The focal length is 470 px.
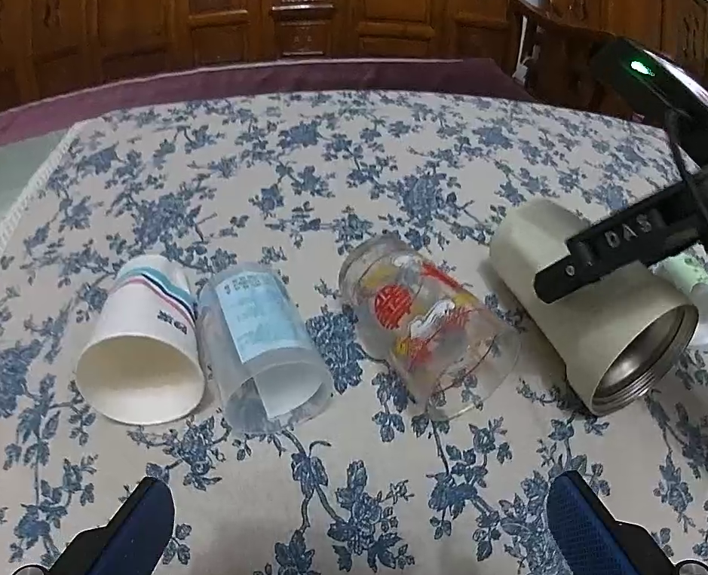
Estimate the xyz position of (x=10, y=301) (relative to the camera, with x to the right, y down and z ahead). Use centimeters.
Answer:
(-28.3, 0.2, 30.6)

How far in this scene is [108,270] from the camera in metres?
0.33

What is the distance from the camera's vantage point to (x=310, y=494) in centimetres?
21.5

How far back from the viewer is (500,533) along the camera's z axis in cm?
20.1

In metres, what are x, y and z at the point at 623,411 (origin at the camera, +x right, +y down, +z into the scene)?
(0.177, 0.076, 0.258)

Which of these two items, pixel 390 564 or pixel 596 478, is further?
pixel 596 478

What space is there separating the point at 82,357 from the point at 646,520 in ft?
1.06

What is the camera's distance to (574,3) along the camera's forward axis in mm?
1118

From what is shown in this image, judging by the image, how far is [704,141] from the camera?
0.497 ft

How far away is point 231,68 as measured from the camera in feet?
3.46

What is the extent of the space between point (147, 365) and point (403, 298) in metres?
0.14

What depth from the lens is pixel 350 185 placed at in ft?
1.41

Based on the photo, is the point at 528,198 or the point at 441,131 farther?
the point at 441,131

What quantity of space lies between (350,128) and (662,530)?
49.9 cm

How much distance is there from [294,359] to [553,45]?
3.478ft

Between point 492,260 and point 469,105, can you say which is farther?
point 469,105

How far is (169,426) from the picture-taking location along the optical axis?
240 mm
